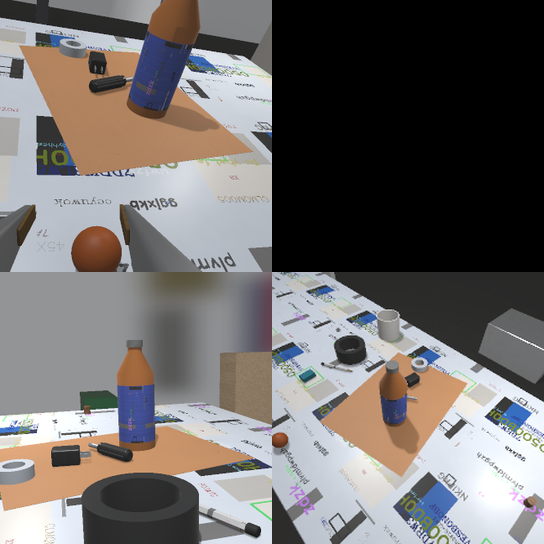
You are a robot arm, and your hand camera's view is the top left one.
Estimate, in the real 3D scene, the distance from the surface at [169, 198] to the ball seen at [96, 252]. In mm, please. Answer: 138
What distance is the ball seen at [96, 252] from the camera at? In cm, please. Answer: 19.1
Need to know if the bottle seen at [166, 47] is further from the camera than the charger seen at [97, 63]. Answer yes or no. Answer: no
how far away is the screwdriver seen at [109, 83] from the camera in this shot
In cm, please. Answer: 48.0
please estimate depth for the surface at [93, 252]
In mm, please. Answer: 191
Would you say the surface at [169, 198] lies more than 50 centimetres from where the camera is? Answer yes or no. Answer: no
